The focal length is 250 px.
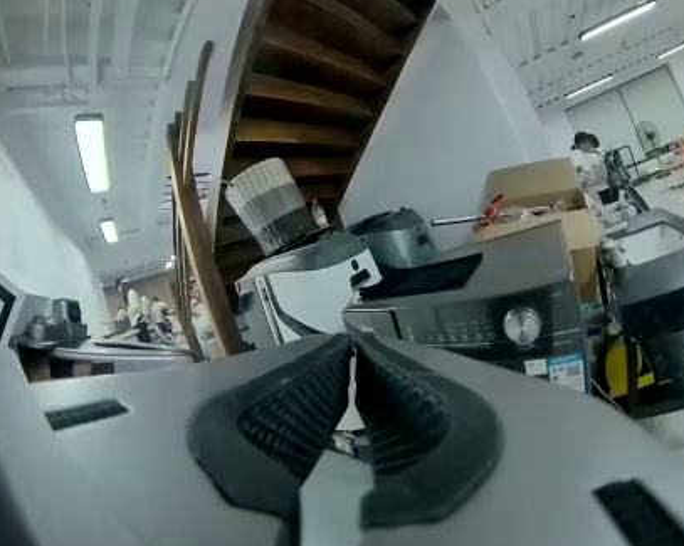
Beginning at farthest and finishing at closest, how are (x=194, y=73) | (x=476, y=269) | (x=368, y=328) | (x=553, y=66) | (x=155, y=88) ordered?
(x=553, y=66)
(x=155, y=88)
(x=194, y=73)
(x=368, y=328)
(x=476, y=269)

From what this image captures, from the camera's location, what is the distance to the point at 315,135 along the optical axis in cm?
166.1

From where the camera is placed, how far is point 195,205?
1770mm

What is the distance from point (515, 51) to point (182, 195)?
414.1 centimetres

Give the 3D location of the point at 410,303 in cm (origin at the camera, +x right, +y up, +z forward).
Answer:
(16.3, -7.6, 60.6)

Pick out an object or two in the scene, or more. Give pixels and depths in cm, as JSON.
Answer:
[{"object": "washing machine", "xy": [484, 316], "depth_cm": 46.4}]

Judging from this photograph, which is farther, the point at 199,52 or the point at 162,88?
the point at 162,88

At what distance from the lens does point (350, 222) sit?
7.994ft

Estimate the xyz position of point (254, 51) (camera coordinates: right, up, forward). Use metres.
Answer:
(-0.454, 1.041, 0.905)

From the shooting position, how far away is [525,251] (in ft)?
1.918

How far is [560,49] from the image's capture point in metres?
1.924

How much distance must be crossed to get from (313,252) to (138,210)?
401.8 centimetres

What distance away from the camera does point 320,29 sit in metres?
1.054

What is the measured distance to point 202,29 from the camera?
2.911 ft

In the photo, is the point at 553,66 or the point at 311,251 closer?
the point at 311,251

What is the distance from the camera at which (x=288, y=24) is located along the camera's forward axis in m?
0.956

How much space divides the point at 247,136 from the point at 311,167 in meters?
0.681

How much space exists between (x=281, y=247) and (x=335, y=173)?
112.4 cm
